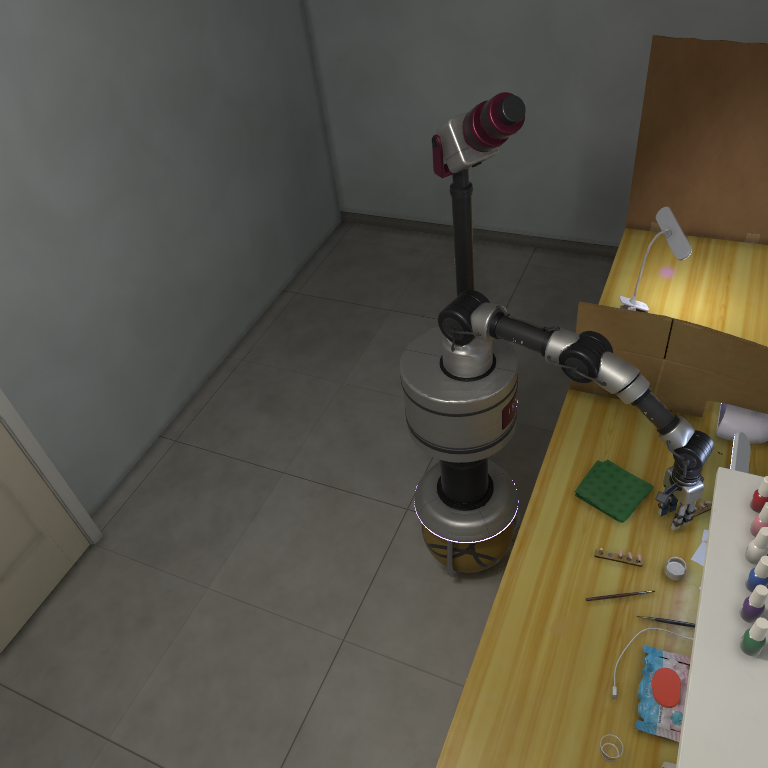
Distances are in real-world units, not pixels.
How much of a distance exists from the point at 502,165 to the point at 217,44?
5.293ft

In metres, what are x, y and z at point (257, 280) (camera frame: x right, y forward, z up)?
(-0.699, 3.833, 0.572)

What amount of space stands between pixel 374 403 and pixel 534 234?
1.53m

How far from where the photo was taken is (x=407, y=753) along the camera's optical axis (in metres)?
2.19

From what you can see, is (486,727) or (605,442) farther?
(605,442)

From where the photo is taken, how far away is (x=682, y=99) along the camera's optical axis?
243.1cm

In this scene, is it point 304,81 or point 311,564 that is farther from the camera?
point 304,81

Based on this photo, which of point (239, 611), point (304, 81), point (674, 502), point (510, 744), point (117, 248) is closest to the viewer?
point (510, 744)

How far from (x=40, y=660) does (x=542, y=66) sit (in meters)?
3.40

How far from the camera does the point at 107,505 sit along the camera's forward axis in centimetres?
306.7

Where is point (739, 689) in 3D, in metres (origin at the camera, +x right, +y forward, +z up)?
(0.495, 0.965, -0.425)

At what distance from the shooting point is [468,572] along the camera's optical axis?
2.52m

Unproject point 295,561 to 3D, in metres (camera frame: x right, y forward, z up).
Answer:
(-0.351, 2.748, -0.703)

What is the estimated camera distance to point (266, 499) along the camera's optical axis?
9.803 feet

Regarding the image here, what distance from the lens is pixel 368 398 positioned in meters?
3.36

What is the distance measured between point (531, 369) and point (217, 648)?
6.173ft

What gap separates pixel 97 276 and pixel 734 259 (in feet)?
8.13

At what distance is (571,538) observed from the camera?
6.028 feet

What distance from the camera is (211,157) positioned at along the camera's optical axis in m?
3.27

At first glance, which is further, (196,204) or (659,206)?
(196,204)

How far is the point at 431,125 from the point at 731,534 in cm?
322.1

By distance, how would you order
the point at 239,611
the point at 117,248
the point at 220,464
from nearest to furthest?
the point at 239,611, the point at 117,248, the point at 220,464

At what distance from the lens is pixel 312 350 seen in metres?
3.67
